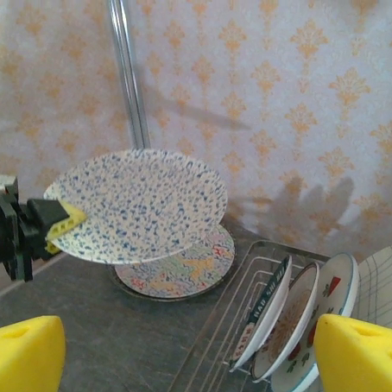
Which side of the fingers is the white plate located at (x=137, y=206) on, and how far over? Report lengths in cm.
6.8 centimetres to the left
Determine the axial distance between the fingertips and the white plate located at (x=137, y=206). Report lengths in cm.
33.8 centimetres
